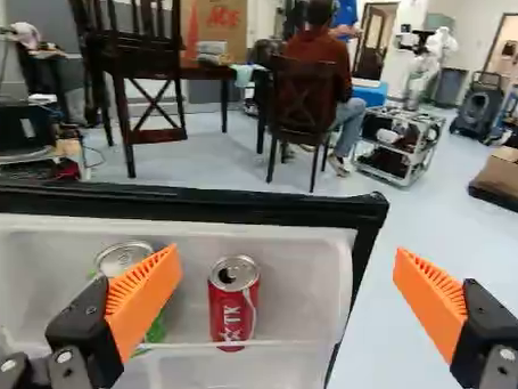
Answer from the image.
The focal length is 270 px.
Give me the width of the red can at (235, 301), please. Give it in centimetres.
4.9
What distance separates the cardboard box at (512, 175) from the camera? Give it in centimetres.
223.9
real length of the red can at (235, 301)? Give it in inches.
3.6
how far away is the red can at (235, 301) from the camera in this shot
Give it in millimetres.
276
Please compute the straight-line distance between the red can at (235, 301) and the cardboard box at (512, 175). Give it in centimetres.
274.3
